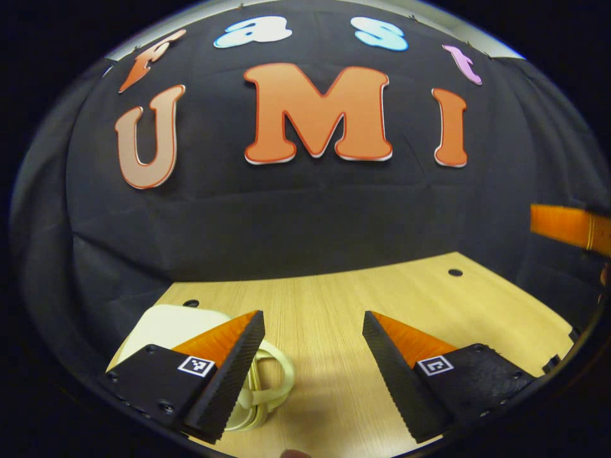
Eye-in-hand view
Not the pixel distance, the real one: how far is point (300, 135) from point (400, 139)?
28.9cm
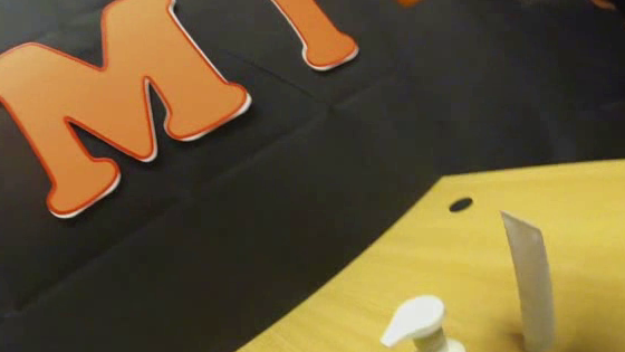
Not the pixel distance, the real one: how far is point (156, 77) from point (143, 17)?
14.2cm
